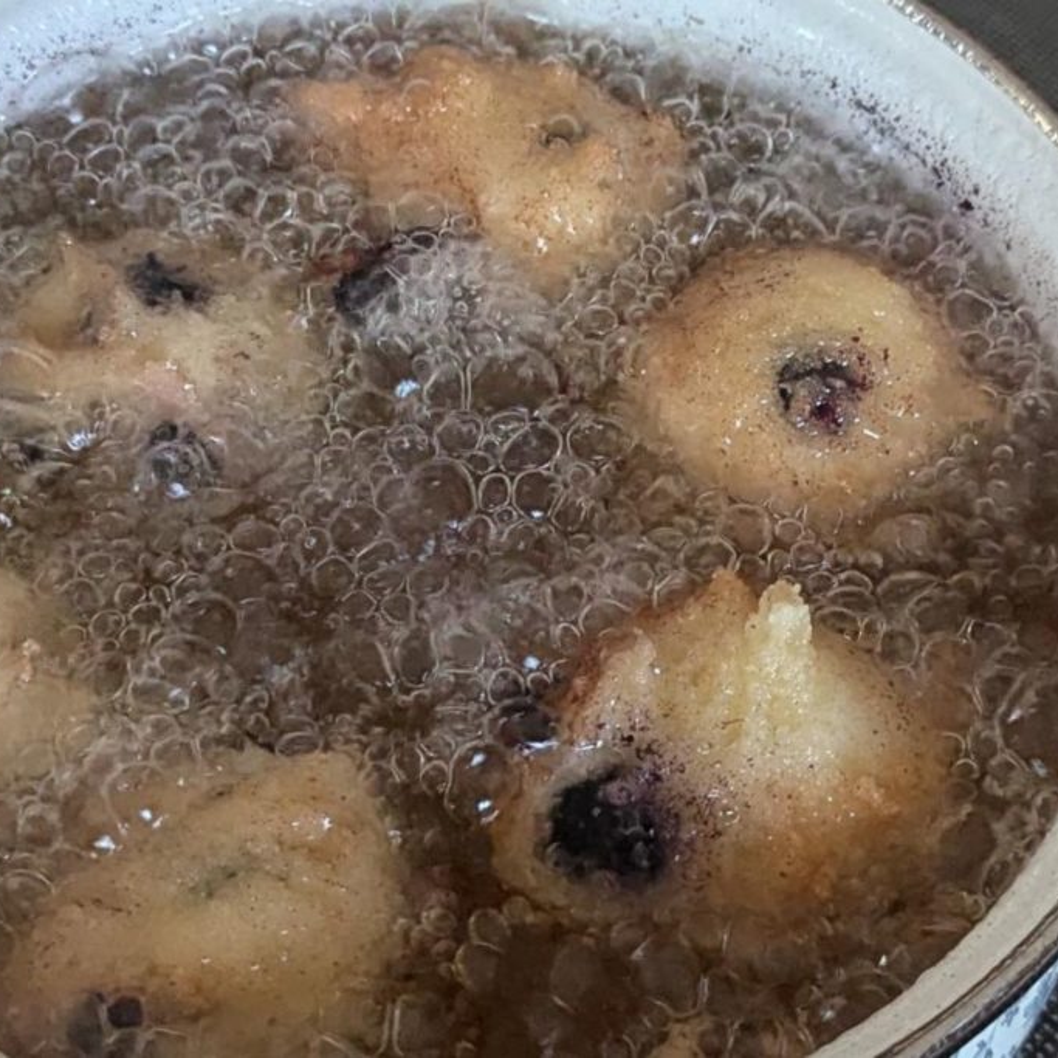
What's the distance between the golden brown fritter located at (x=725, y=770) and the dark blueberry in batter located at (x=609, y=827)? About 0.016 meters apart.
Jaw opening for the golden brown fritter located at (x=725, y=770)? My estimate is 0.053 meters.
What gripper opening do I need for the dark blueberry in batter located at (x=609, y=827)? Close to 0.014 meters.
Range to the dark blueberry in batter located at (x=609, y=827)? I'd say 0.315 meters.
